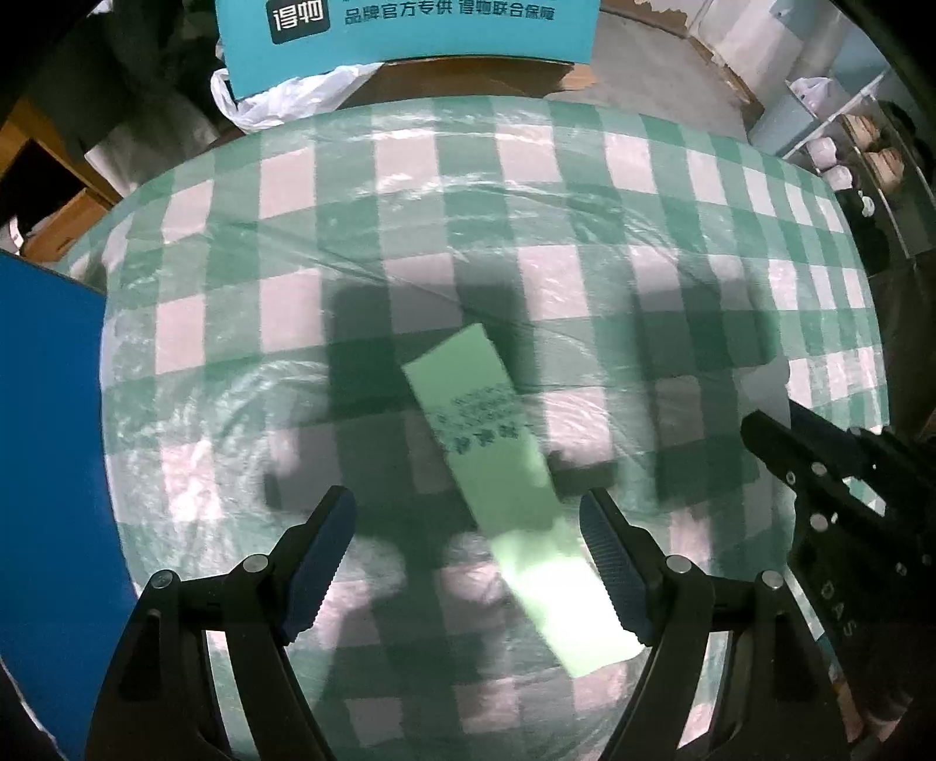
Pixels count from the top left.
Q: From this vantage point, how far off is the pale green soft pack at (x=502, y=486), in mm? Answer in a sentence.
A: Seen from the camera, the pale green soft pack at (x=502, y=486) lies at a depth of 141mm.
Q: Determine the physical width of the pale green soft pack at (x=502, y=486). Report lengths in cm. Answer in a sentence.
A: The pale green soft pack at (x=502, y=486) is approximately 3.5cm in width.
